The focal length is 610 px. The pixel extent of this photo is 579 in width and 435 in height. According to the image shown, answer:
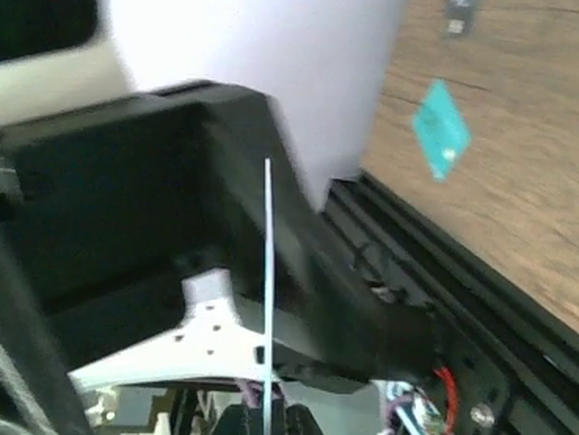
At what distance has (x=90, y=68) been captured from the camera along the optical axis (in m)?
0.167

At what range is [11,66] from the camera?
0.154 meters

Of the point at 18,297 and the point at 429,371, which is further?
the point at 429,371

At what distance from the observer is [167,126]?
161 millimetres

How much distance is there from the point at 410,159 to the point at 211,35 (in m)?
0.264

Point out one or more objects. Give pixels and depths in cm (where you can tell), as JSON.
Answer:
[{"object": "card", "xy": [267, 250]}, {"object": "black frame rail", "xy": [540, 361], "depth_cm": 41.3}]

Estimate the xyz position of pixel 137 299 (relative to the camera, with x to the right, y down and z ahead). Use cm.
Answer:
(-4.4, 2.4, 17.4)

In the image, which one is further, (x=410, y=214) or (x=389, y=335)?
(x=410, y=214)

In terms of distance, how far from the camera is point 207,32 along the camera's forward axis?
2.220ft

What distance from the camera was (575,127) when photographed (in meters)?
0.406

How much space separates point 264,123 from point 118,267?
0.060m

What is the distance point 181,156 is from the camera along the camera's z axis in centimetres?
16.8

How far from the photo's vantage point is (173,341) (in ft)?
1.474

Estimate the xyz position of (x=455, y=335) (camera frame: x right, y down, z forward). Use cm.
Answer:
(12.7, 9.0, 47.5)

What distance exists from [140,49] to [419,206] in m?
0.347

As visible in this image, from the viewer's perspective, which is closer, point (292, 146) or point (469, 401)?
point (469, 401)

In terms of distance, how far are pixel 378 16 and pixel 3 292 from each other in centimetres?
67.1

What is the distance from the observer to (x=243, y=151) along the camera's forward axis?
0.146m
